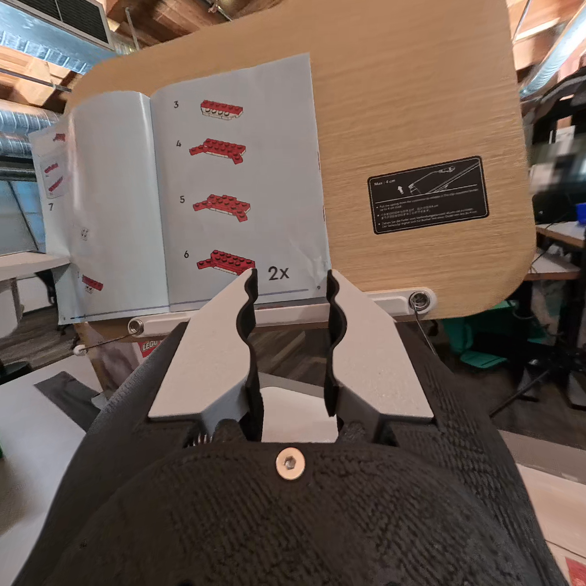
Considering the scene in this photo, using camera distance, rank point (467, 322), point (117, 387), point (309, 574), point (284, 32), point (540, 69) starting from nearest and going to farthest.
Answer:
point (309, 574)
point (284, 32)
point (117, 387)
point (467, 322)
point (540, 69)

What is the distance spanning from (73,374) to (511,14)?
5948mm

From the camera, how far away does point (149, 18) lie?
273.4 cm

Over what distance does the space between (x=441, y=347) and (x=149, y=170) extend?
208.0 cm

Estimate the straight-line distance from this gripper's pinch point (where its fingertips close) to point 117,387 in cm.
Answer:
32.6

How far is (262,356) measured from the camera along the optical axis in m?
2.088

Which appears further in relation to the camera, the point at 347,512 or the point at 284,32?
the point at 284,32

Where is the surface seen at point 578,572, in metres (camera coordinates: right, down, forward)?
(0.167, 0.163, 0.144)

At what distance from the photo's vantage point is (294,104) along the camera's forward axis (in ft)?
0.555

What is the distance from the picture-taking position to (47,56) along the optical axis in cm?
195.0

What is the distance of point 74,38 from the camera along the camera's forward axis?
5.955 feet

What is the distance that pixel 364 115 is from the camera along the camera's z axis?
6.63 inches

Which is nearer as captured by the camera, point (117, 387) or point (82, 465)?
point (82, 465)

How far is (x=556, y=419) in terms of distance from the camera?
3.723ft

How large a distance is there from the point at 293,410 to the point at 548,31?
703.4 cm

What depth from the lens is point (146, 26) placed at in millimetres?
2820

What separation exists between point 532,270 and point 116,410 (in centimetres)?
142.8

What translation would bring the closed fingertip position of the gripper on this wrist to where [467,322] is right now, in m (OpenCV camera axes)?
(1.149, 0.206, 1.468)

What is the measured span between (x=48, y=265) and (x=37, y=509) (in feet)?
0.769

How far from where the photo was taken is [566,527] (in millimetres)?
163

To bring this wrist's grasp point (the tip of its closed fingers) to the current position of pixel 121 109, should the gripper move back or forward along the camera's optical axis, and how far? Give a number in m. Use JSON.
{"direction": "forward", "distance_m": 0.037}

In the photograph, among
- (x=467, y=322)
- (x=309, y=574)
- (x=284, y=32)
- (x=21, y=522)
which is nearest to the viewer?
(x=309, y=574)

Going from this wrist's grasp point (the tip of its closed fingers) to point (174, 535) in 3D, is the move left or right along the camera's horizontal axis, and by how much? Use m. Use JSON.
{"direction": "left", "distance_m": 0.020}

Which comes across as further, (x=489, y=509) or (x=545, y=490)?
(x=545, y=490)

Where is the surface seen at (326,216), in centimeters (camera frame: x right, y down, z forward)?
(2.3, -5.4, 17.3)

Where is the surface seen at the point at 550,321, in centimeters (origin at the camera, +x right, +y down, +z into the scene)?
(153.1, 16.8, 146.0)

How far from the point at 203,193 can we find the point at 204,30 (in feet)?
0.419
